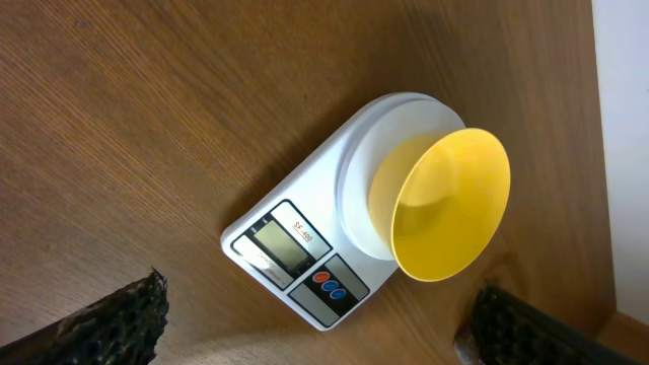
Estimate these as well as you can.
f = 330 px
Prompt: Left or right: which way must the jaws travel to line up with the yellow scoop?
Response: Right

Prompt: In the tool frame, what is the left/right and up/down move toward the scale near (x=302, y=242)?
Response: 0.7 inches left, then 3.5 inches down

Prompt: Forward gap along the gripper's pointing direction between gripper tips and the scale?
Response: Roughly 5.8 inches

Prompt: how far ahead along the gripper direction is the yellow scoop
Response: Roughly 7.5 inches

